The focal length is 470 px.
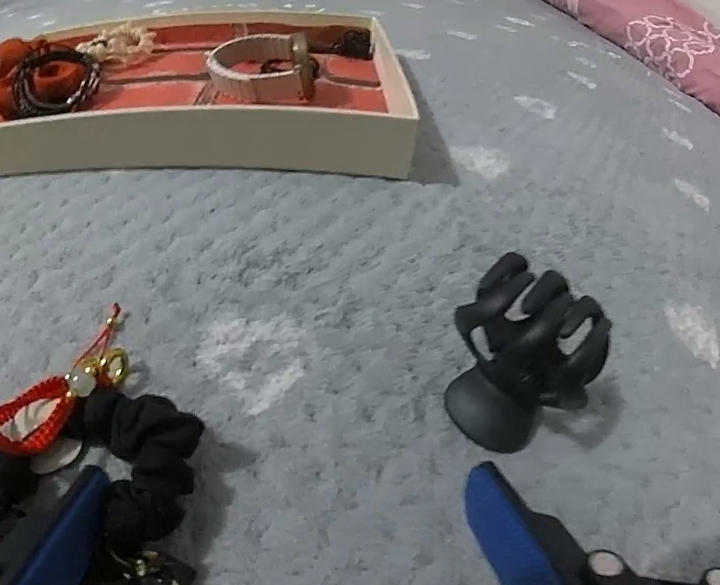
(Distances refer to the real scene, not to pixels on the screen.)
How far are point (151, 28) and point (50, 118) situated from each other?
0.235 metres

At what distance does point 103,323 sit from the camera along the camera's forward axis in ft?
0.480

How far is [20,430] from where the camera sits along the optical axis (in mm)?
107

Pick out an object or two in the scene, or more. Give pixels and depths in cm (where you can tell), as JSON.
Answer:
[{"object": "black scrunchie", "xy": [141, 466], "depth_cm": 9.6}, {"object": "cream tray", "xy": [164, 143], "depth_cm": 20.7}, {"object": "red cord charm", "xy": [20, 424]}]

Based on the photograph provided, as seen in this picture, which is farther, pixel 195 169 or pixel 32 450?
pixel 195 169

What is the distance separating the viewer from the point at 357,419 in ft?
0.447

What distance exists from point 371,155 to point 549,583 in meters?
0.196

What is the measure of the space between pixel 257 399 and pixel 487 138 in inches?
8.94

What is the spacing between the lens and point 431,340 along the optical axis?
0.161 meters

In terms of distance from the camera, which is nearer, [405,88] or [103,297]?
[103,297]

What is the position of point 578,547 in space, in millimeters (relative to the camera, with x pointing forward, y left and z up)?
(71, -42, -45)

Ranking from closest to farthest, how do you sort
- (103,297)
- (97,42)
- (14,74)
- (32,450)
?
(32,450) → (103,297) → (14,74) → (97,42)

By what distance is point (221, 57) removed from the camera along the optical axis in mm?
287

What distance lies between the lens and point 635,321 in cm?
18.1

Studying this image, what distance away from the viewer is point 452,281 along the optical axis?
18.4cm

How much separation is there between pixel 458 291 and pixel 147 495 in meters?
0.131

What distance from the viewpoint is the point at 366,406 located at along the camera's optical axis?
0.458ft

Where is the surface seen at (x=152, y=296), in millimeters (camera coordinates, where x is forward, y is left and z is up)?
(158, 75, -1)
